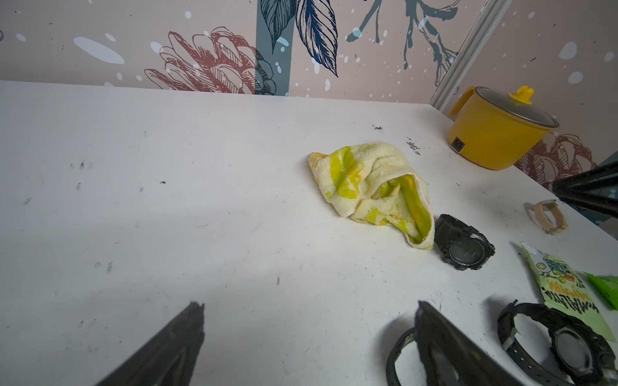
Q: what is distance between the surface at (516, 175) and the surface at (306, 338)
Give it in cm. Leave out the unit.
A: 63.5
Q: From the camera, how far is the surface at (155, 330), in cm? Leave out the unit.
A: 18.0
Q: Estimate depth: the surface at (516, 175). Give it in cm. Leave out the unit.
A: 53.3
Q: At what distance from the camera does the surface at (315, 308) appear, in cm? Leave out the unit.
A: 22.0
